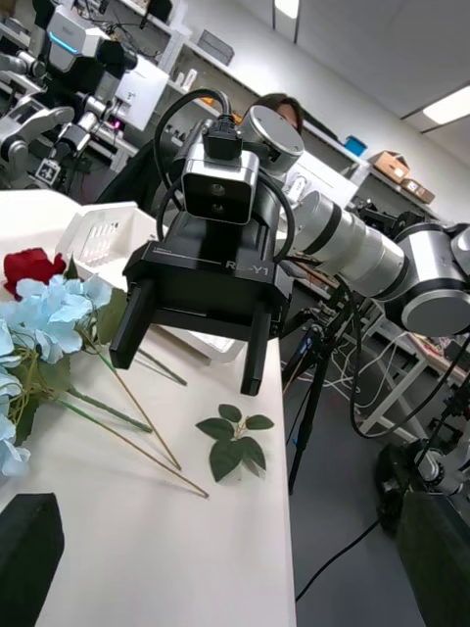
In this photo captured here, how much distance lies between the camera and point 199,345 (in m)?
0.677

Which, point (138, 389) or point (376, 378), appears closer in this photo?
point (138, 389)

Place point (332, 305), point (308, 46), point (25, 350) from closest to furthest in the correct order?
point (25, 350) < point (332, 305) < point (308, 46)

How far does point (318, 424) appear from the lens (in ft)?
8.132

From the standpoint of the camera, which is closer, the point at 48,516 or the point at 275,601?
the point at 48,516

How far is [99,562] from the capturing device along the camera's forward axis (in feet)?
1.026

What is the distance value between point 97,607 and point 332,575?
1.569 meters

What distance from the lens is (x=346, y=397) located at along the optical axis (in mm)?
3156

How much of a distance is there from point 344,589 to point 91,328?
5.258 feet

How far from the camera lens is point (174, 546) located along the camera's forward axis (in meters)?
0.363

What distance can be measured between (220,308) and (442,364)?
2560mm

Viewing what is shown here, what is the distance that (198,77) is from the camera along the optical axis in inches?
208.05

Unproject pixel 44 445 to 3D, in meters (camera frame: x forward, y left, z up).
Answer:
(0.375, 0.185, -0.129)

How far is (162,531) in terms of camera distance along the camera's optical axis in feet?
1.211

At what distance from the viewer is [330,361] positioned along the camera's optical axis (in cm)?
365.6

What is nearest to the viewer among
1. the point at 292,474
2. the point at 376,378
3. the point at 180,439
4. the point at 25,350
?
the point at 25,350

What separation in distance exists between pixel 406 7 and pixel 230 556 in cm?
463.8

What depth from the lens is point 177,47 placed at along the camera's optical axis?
4.972 meters

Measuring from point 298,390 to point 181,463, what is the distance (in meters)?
2.279

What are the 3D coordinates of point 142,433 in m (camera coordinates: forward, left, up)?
(0.465, 0.110, -0.145)

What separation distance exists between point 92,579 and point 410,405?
3.829m

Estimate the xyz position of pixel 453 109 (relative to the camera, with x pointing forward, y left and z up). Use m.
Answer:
(4.163, -2.422, 2.246)

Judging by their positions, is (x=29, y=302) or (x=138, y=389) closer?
(x=29, y=302)
